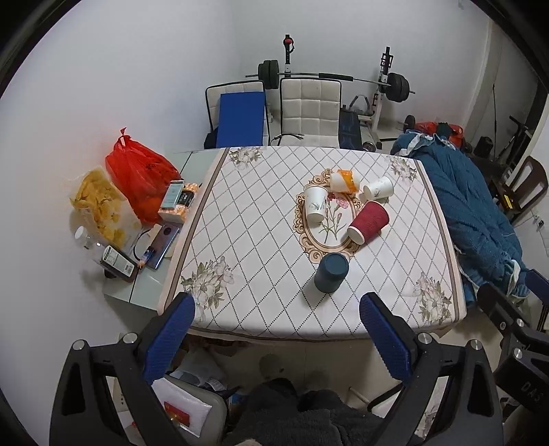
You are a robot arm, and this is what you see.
**What's the distance to the quilted table at [261, 240] from the camera position? Roughly is fine.**
Depth: 0.58 metres.

**Which would the camera see as farther away: the red bag at [137, 172] or the snack bag at [100, 206]?**
That would be the red bag.

**From the camera, how far is the spot at [363, 223]? Roughly is fine.**
It's roughly 0.51 metres from the lens.

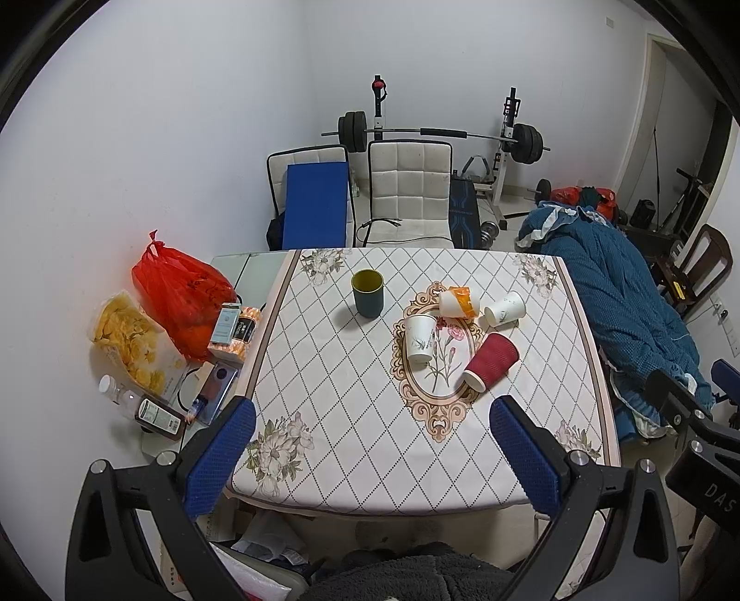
**What's the distance to the barbell rack at [440, 133] from the camera position? Roughly is fine.**
Depth: 1.65 metres.

**Which would the camera see as farther away: the white paper cup at [420, 338] or the blue quilted garment at [614, 300]?**
That would be the blue quilted garment.

**From the camera, how far is the red plastic bag at [183, 296]? Roughly is fine.**
It's roughly 0.56 metres from the lens.

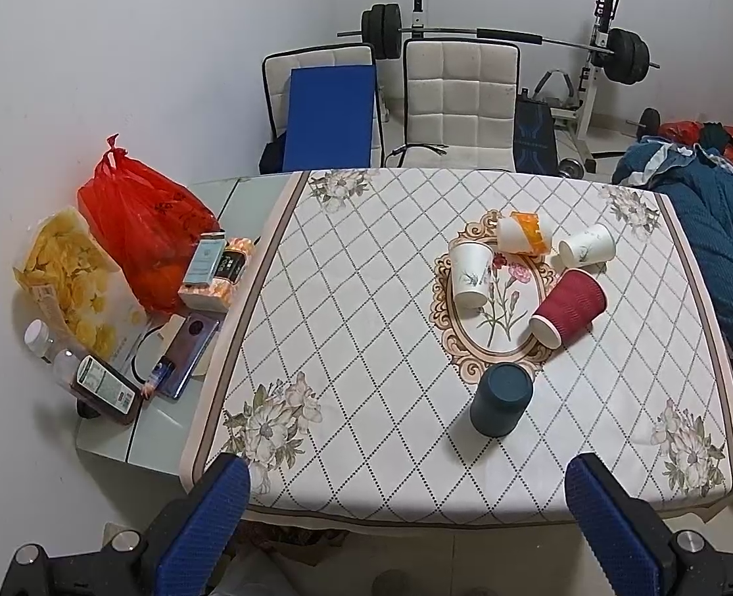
**What's the distance to the spot at [269, 269] from the camera position? Roughly is fine.**
Depth: 0.72 metres.

**Which would the camera see as farther away: the orange-and-white cup at [524, 231] or the red ribbed paper cup at [569, 308]?**
That would be the orange-and-white cup.

**From the camera, how far is the spot at [691, 154]? Roughly is fine.**
It's roughly 1.33 metres from the lens.

